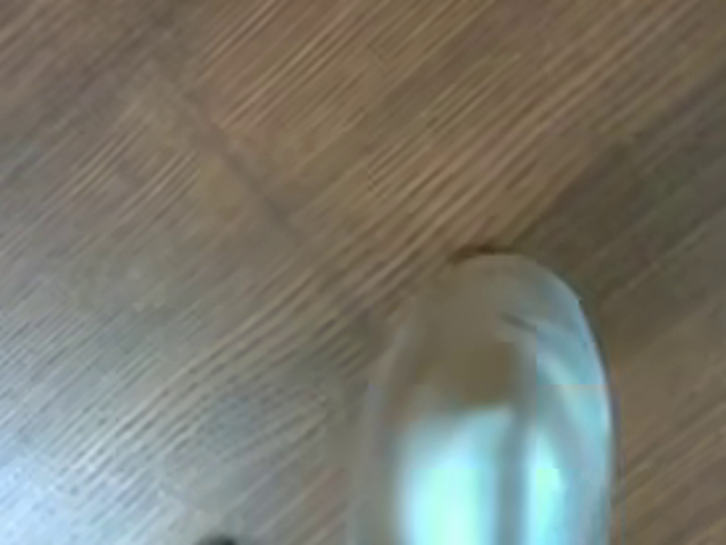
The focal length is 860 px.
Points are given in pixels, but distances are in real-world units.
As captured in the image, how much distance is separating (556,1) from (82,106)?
5.16 inches

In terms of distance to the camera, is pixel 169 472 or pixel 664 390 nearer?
pixel 664 390

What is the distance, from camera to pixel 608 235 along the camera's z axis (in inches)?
9.00

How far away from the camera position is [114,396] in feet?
0.845

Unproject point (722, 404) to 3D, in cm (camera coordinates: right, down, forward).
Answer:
(10.2, 3.8, 22.9)

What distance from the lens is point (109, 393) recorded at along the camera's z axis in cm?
25.8

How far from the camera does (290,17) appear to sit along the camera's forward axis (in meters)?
0.236

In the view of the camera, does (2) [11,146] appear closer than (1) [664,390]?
No

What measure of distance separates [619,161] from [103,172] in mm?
141

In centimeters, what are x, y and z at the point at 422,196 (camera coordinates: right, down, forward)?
(1.7, -2.1, 23.6)

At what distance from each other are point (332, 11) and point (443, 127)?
0.139ft

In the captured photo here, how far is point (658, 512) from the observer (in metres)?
0.236

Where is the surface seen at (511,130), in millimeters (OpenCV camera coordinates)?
(41, -39, 230)

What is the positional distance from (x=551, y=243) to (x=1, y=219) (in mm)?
151

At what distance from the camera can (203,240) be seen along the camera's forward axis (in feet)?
0.812

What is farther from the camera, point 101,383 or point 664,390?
point 101,383

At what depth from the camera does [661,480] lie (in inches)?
9.24

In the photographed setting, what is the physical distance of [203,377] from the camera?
25.3 centimetres

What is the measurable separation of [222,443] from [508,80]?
13.0 centimetres

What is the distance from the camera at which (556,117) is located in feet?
0.745
